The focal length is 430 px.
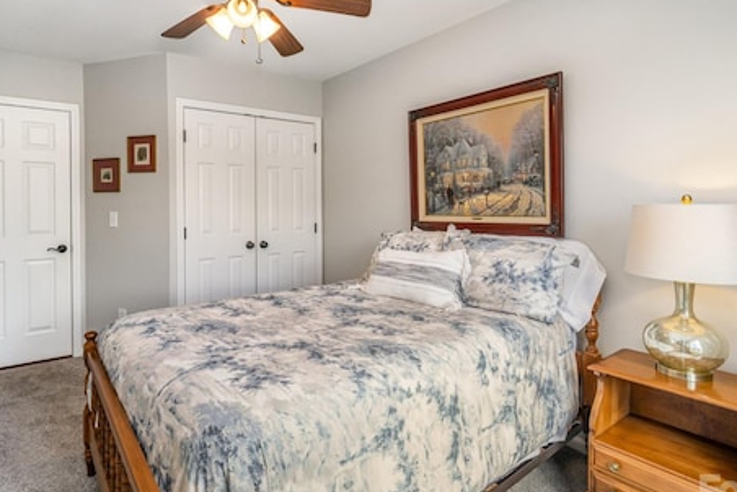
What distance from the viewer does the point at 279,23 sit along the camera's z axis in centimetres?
195

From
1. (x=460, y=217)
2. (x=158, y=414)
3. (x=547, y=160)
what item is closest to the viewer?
(x=158, y=414)

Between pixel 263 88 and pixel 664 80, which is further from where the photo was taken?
pixel 263 88

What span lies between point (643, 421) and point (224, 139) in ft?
11.1

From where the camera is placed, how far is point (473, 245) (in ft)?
8.22

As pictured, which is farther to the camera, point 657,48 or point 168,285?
point 168,285

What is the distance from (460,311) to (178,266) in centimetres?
236

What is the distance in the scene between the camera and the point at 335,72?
3.85 meters

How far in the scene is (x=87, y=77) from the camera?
341 cm

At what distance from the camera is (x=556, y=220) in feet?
8.06

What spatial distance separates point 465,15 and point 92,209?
3292 mm

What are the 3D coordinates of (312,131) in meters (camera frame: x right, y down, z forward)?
(-0.56, -1.14, 4.11)

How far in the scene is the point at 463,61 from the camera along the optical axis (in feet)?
9.40

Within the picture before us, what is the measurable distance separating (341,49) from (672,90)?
7.30 feet

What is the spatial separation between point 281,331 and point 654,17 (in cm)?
228

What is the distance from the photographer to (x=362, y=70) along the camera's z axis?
12.0 ft

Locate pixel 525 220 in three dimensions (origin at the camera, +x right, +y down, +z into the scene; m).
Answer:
(0.93, -0.16, 2.60)

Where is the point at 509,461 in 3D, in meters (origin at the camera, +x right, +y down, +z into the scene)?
(0.56, 0.87, 1.82)

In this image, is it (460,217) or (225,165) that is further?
(225,165)

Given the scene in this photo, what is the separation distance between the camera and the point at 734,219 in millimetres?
1594

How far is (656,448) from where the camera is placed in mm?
1837

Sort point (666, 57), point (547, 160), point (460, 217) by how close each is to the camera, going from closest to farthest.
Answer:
point (666, 57), point (547, 160), point (460, 217)

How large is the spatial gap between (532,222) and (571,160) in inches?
15.9
